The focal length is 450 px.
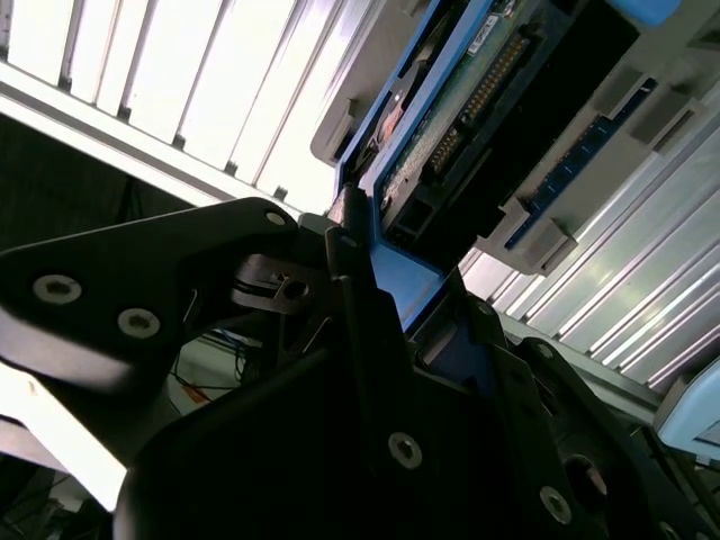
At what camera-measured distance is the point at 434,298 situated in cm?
13.9

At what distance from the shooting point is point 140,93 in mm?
299

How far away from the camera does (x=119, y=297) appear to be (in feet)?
0.239

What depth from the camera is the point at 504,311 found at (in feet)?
1.281

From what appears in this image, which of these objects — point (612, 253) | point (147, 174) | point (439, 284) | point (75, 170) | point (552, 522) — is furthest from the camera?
point (75, 170)

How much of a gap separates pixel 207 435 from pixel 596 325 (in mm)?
409

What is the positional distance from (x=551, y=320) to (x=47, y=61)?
1.411 feet

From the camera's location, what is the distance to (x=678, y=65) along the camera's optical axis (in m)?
0.273

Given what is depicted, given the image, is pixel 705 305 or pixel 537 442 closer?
pixel 537 442

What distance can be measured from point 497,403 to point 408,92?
0.138 m

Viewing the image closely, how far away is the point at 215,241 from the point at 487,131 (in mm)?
75

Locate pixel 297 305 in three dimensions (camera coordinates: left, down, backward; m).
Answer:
(0.015, 0.010, -0.113)

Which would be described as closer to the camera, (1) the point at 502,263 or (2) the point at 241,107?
(2) the point at 241,107

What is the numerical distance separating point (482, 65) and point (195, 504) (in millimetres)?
114

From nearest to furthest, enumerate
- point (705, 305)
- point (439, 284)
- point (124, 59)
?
point (439, 284) < point (124, 59) < point (705, 305)

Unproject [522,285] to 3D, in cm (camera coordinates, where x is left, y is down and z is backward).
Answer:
(-13.8, 1.6, -37.4)

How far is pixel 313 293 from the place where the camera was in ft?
0.376

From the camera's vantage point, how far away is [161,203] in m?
1.209

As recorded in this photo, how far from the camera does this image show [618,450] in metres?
0.098

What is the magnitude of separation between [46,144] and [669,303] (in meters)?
1.370

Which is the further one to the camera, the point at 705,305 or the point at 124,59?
the point at 705,305

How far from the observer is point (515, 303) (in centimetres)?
38.6

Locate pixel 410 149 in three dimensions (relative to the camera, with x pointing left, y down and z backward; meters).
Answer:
(-0.017, -0.039, -0.147)
